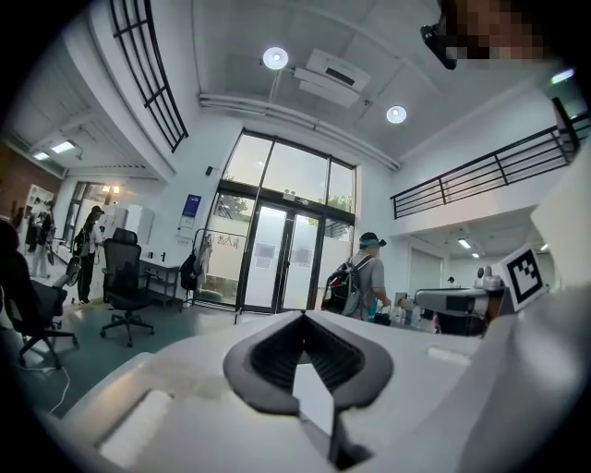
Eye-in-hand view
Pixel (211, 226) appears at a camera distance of 254 centimetres.
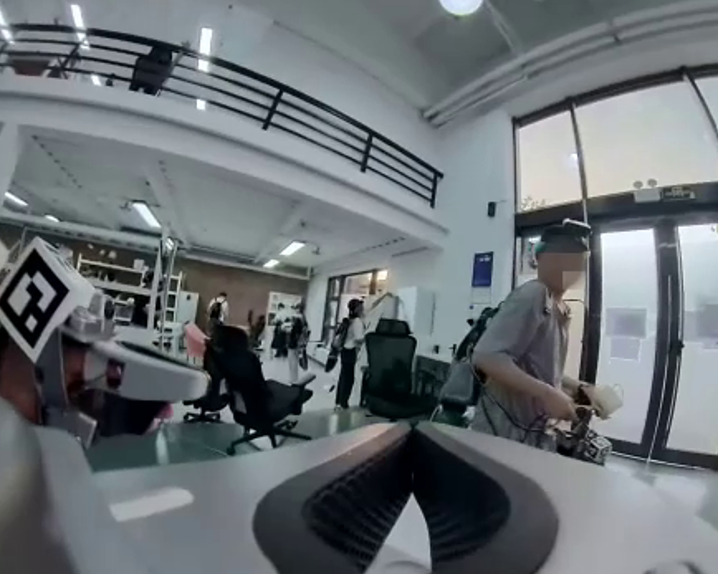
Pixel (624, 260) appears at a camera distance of 155 centimetres.
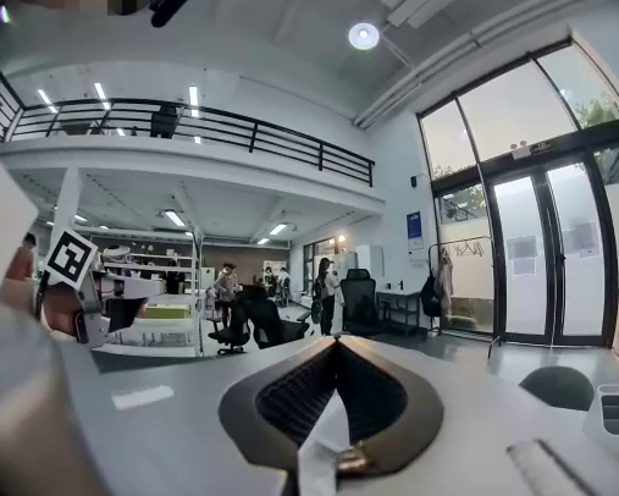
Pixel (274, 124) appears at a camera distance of 281 centimetres.
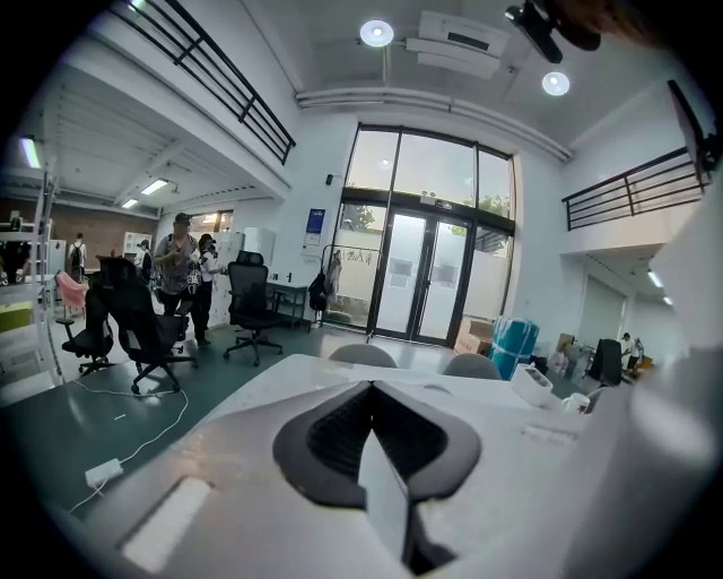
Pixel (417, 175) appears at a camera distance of 273 centimetres.
